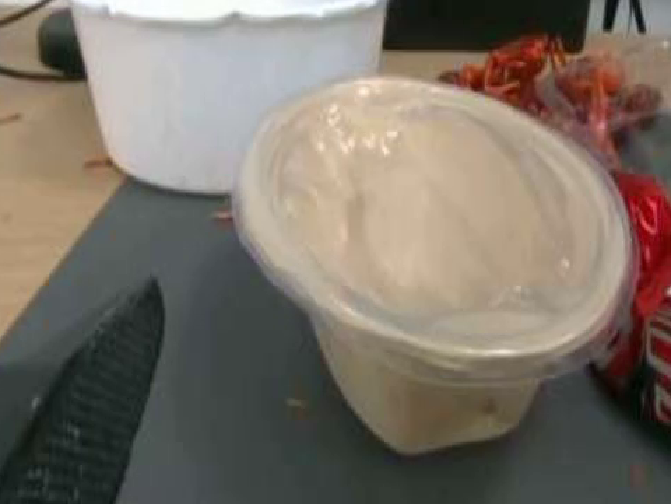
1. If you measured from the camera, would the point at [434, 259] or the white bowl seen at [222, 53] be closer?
the point at [434, 259]
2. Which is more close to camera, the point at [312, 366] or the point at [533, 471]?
the point at [533, 471]
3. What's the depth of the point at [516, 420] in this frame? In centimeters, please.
~25.4 centimetres
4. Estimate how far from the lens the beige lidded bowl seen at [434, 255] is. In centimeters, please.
~27.7 centimetres
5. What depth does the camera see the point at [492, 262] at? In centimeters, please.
~26.3 centimetres
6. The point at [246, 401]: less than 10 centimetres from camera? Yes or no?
no
